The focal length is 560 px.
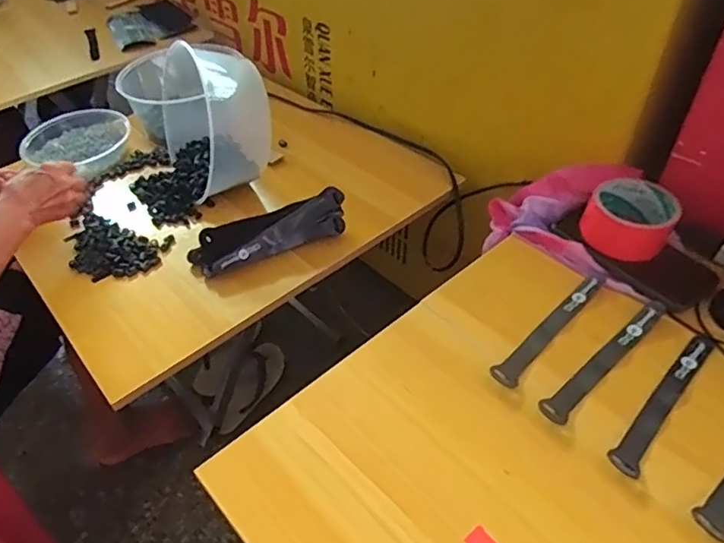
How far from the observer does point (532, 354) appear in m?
0.586

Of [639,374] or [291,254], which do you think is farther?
[291,254]

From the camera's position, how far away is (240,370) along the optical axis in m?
1.223

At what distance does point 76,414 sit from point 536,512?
3.413ft

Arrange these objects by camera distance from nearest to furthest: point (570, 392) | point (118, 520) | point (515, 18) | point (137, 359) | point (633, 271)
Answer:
point (570, 392) → point (633, 271) → point (137, 359) → point (515, 18) → point (118, 520)

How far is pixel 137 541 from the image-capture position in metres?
0.983

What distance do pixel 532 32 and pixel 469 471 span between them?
26.98 inches

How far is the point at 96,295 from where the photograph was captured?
2.409ft

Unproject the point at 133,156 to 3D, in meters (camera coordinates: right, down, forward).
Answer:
(-0.409, -0.207, 0.957)

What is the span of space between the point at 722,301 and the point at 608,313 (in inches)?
4.57

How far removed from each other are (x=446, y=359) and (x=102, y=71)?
1.088 metres

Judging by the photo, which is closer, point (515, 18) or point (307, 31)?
point (515, 18)

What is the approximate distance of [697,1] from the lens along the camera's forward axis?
2.031ft

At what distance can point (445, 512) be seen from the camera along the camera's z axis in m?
0.472

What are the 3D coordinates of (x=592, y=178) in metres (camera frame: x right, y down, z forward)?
(0.282, -0.116, 0.737)

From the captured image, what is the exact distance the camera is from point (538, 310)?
0.625 metres

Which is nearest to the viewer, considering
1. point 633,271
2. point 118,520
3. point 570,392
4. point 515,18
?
point 570,392

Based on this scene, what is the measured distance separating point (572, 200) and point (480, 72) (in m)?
0.324

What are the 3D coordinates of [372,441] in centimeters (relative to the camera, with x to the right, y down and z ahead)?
(0.7, 15.2, 50.8)

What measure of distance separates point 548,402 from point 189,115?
705 mm

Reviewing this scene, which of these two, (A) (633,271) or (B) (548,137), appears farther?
(B) (548,137)

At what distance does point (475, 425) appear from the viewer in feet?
1.711

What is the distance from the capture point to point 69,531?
0.991 m
